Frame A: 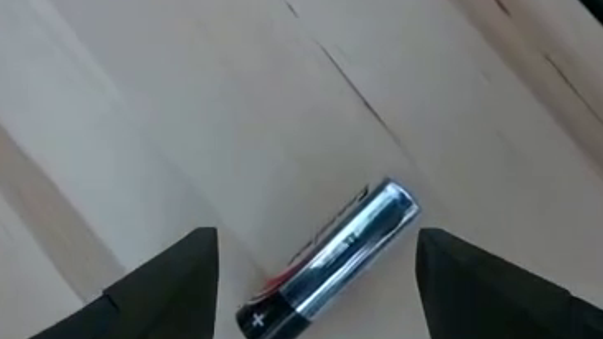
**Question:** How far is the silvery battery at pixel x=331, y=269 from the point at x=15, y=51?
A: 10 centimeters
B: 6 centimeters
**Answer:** A

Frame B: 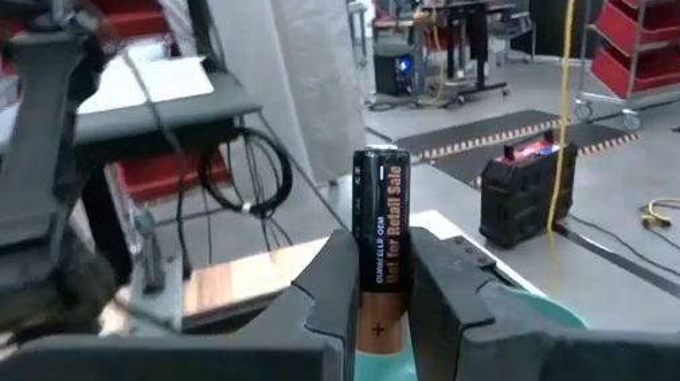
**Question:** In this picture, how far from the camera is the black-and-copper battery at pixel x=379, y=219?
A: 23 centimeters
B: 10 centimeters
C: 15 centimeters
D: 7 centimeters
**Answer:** B

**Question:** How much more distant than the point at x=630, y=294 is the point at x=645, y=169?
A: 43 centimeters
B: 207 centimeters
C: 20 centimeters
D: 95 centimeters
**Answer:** D

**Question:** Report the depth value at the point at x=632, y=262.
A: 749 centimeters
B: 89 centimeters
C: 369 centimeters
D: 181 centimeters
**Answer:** D

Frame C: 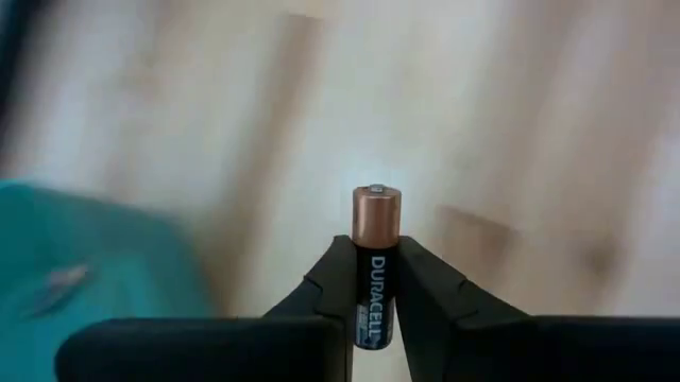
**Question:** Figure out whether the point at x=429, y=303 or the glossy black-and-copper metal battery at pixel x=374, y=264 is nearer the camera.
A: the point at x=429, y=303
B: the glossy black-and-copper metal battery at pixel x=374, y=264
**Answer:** A

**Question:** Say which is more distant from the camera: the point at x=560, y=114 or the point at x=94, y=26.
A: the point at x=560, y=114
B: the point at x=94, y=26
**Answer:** B

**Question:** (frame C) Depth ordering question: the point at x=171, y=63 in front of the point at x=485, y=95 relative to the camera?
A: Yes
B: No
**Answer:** B

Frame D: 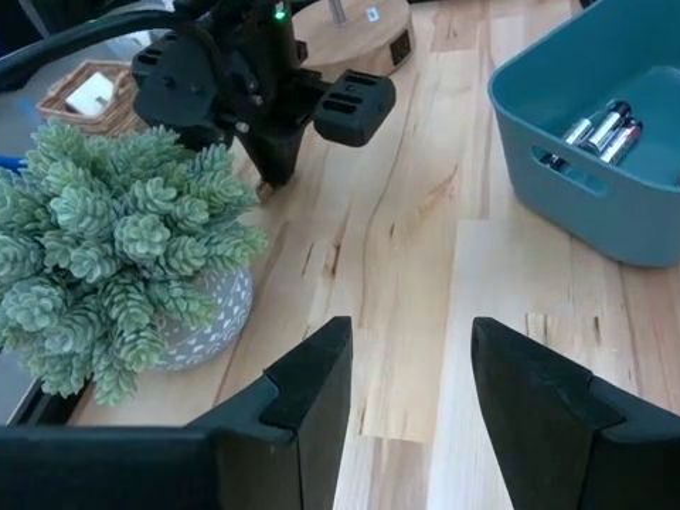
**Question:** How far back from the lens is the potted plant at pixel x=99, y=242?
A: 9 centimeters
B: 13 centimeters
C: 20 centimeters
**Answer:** C

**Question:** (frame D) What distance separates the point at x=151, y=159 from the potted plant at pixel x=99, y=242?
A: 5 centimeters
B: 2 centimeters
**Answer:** A

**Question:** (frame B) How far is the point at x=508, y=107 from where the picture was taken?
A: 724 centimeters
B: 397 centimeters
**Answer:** B

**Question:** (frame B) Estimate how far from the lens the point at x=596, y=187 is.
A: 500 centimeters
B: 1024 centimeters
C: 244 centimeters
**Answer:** C

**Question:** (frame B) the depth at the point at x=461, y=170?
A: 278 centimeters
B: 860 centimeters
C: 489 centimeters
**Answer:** A

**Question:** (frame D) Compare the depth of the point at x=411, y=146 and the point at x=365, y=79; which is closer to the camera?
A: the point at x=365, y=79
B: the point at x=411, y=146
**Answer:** A

